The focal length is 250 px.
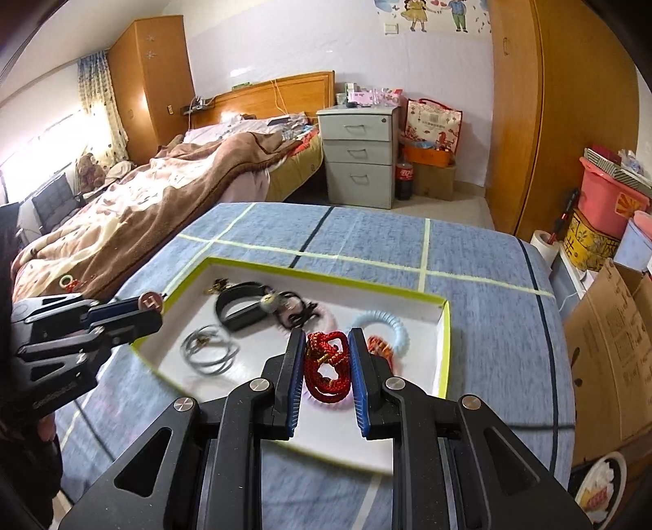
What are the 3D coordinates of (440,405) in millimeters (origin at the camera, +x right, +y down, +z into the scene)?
(39, 44, 69)

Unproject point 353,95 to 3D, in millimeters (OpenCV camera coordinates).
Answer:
(179, -1110, 1272)

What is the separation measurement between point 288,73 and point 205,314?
1.911m

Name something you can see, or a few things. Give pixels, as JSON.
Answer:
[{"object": "red braided cord", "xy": [326, 367]}, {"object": "bed", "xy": [163, 192]}]

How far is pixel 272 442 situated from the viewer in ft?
0.514

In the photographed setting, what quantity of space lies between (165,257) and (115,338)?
29.5 centimetres

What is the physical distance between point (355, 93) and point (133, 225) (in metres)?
1.407

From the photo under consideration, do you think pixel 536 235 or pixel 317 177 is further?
pixel 317 177

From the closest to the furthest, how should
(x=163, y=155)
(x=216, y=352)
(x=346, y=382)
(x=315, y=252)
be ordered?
1. (x=346, y=382)
2. (x=216, y=352)
3. (x=315, y=252)
4. (x=163, y=155)

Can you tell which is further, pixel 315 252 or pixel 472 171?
pixel 472 171

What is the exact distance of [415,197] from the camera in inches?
58.28

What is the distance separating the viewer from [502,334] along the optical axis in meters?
0.197

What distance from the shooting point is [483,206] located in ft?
4.455

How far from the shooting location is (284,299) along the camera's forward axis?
239mm

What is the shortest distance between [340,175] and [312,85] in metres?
0.725

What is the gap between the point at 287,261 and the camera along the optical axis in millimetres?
317

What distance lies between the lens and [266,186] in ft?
3.080

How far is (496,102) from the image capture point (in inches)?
37.43
